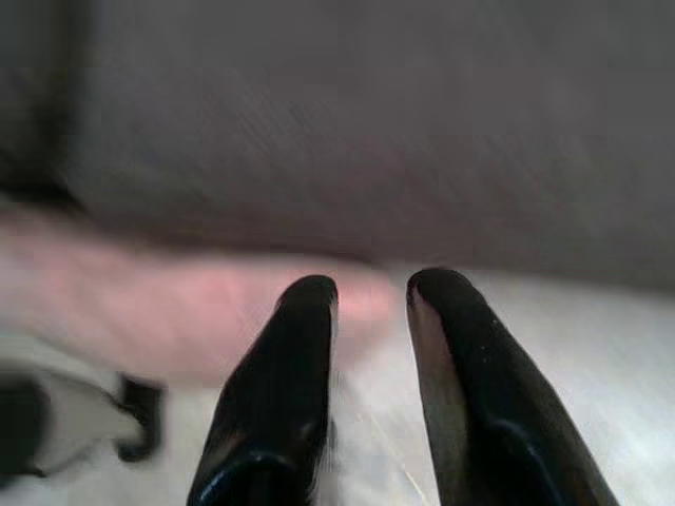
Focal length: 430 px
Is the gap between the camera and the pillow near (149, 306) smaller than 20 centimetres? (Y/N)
N.
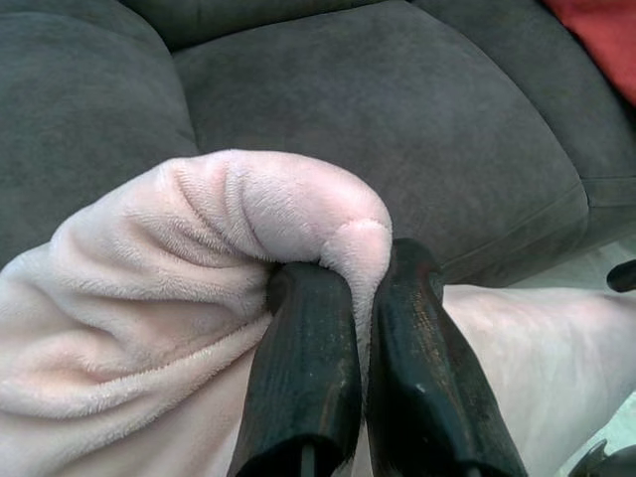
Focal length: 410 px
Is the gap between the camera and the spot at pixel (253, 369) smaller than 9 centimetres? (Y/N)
Y.
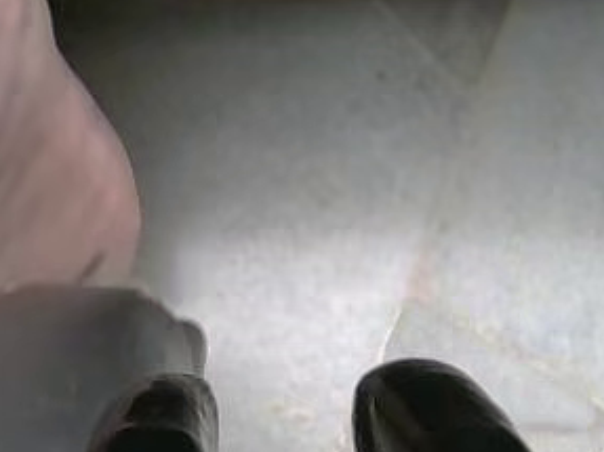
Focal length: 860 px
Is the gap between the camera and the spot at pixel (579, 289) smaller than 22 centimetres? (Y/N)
N.
